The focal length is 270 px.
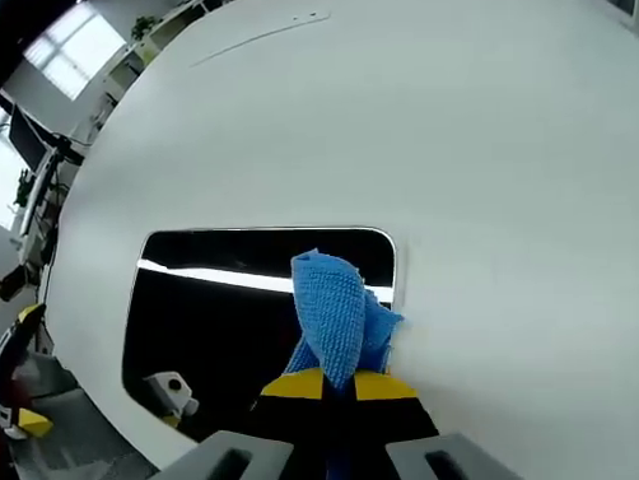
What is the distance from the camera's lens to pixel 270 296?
0.512 ft

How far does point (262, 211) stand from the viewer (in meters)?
0.185

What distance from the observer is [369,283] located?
13.9 cm

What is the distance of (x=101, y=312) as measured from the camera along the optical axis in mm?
228

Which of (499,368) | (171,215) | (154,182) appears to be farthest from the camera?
(154,182)

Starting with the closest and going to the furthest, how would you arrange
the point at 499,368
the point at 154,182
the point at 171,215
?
1. the point at 499,368
2. the point at 171,215
3. the point at 154,182

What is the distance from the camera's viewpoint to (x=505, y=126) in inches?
5.75

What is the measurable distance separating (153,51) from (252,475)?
394.4cm

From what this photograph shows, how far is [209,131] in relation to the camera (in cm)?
25.6

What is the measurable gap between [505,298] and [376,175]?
10.8 centimetres

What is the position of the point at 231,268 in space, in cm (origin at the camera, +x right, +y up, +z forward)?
(-6.0, -1.9, 17.4)

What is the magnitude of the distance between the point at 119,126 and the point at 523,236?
728 mm

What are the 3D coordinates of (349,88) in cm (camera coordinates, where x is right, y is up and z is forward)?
(2.6, 13.3, 20.7)

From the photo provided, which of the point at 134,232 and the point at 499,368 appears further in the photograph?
the point at 134,232

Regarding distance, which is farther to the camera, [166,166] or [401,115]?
[166,166]

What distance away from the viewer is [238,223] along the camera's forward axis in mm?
190

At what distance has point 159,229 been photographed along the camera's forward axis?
0.226m

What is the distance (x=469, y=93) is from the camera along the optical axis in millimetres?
166

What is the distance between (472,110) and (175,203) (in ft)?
0.885

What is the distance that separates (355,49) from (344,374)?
29.2 centimetres

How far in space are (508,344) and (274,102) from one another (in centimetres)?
26.7

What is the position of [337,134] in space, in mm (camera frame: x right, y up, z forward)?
(14, 79, 190)

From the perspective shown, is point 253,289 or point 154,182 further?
point 154,182
